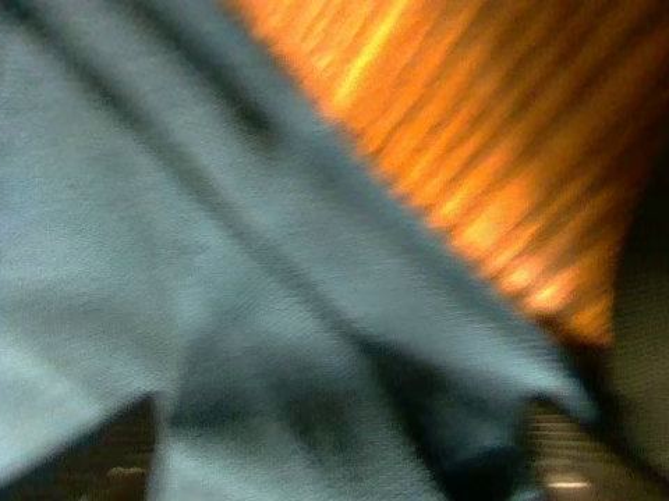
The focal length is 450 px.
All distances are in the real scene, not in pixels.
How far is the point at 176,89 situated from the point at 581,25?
0.213 ft

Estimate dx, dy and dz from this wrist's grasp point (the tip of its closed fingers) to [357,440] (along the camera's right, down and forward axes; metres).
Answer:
(0.002, 0.009, 0.009)

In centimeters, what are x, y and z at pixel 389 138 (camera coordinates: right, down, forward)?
(0.9, -1.9, 7.6)

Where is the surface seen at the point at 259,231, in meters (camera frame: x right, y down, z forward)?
(-0.015, -0.004, 0.090)

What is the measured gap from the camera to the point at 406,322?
89 millimetres

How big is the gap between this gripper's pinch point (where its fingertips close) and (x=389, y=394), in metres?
0.010

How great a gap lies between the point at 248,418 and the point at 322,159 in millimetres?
70

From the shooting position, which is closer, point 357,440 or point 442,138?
point 442,138

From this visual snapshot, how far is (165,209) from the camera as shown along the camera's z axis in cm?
9.6

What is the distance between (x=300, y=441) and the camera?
0.363ft

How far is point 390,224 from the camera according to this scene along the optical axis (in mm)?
81

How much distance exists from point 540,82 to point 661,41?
0.016m

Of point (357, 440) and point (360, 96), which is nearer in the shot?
point (360, 96)

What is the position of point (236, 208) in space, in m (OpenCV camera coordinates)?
(-0.019, -0.008, 0.088)

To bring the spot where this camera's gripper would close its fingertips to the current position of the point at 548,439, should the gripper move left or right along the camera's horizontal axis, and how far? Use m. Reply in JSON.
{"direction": "right", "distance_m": 0.035}

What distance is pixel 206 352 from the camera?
0.110 metres

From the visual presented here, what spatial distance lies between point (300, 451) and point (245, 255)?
5.2 cm

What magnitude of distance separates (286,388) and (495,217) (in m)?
0.063

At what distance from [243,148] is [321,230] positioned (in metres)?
0.020

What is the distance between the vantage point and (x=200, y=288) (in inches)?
4.05

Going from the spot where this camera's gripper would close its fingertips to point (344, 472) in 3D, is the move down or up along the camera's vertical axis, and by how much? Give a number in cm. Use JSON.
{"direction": "down", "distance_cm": 1.8}

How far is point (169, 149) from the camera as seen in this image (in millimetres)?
87

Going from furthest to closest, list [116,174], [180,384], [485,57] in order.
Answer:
[180,384] > [116,174] > [485,57]

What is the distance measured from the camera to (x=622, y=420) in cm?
8.2

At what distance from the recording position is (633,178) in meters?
0.069

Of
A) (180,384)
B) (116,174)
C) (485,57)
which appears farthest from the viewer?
(180,384)

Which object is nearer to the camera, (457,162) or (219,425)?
(457,162)
